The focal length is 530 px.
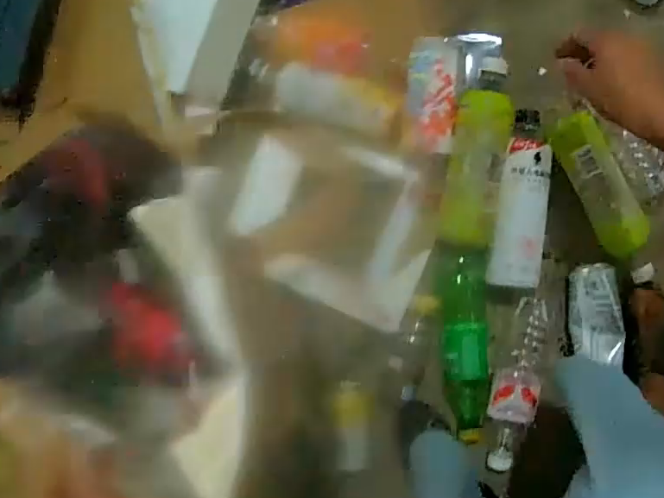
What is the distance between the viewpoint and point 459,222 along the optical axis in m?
0.613

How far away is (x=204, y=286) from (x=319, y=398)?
41.0 centimetres

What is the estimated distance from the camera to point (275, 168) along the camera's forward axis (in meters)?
0.678

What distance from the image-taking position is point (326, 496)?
2.118 feet

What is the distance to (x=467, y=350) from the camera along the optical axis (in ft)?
2.020

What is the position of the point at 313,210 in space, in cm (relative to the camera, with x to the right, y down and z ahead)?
(-2.3, -4.8, 66.3)

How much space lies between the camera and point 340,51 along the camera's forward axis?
2.050ft

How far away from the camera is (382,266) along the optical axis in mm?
647

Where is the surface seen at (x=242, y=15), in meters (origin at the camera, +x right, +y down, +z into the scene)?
(-0.128, -0.327, 0.689)

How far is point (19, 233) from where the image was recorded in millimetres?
389

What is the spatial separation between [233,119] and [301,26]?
0.158 metres

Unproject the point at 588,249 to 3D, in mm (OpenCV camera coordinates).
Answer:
(305, -2, 582)

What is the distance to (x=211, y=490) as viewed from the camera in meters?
0.275

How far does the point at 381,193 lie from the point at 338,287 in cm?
12.7

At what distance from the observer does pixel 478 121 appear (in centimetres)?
60.7

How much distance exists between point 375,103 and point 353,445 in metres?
0.428
